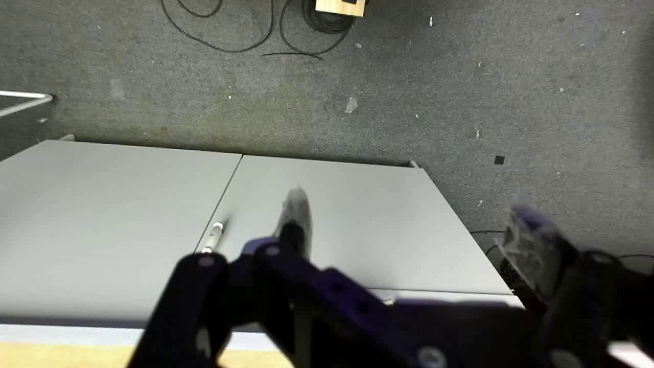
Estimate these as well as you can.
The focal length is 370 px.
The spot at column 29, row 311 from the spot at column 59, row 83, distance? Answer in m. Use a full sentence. Measured point to point, the spot at column 29, row 311 and the spot at column 59, row 83 are 0.902 metres apart.
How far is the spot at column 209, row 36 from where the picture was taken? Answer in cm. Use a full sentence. From the lens, the spot at column 209, row 36 is about 115.8 centimetres away.
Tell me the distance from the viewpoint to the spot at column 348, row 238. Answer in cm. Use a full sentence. Along the camera's viewing axis, the spot at column 348, row 238 is 81.4 centimetres out.
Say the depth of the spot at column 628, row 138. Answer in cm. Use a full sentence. In this image, the depth of the spot at column 628, row 138 is roughly 135.5 centimetres.
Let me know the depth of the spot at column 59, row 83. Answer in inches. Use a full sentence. The distance from the camera to the spot at column 59, row 83 is 47.5 inches.
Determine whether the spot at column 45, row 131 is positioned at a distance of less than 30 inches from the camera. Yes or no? no
